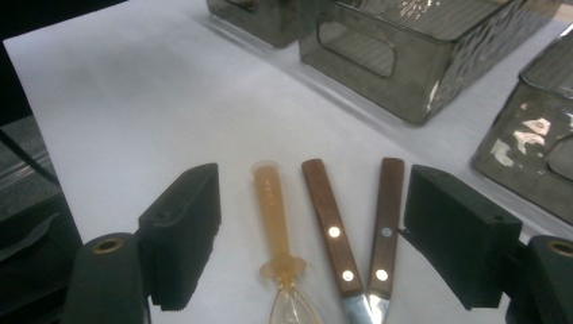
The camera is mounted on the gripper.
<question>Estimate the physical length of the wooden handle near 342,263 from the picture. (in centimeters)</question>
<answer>I'd guess 9.4 centimeters.</answer>
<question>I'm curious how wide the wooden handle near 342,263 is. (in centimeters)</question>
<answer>Looks like 1.4 centimeters.</answer>
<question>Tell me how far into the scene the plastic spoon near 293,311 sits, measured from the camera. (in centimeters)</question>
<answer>Approximately 16.6 centimeters.</answer>
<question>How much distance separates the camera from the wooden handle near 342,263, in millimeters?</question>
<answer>Depth: 169 millimeters.</answer>
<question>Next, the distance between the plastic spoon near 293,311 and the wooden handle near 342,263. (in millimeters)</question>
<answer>Straight line: 38 millimeters.</answer>
